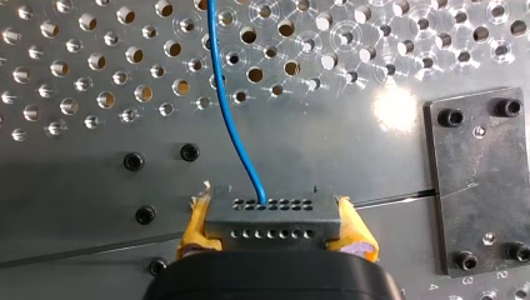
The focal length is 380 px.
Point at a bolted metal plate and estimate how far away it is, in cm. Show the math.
Location: (479, 149)
Endpoints: (472, 94), (496, 268)
Size in pixels = sqrt((496 - 472)**2 + (268 - 94)**2) = 176 px
Real size ~ 9.9 cm
Depth = focal length * real size / size in pixels = 380 * 9.9 / 176 = 21.4 cm
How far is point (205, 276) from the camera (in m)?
0.08
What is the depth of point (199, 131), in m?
0.20
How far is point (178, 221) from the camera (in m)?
0.21
